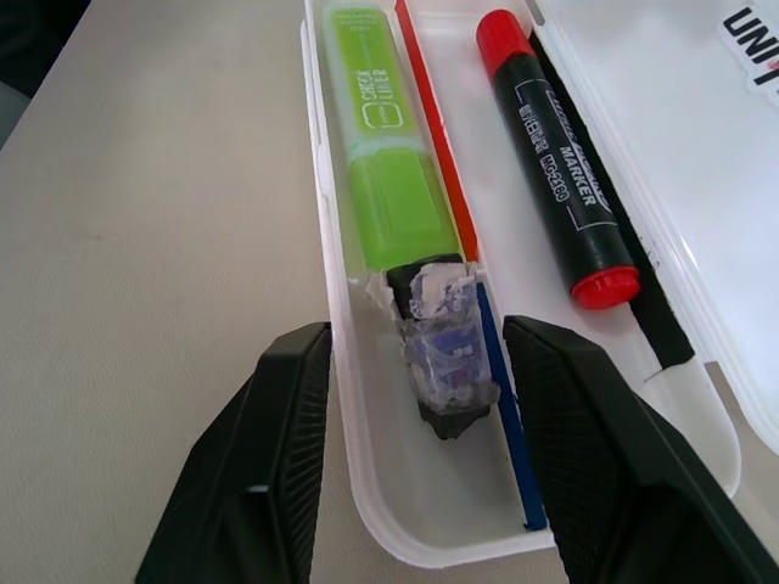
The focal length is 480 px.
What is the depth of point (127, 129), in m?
0.162
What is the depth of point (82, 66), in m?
0.175
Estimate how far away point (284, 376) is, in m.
0.075
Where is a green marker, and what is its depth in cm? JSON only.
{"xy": [404, 222], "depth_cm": 12.6}
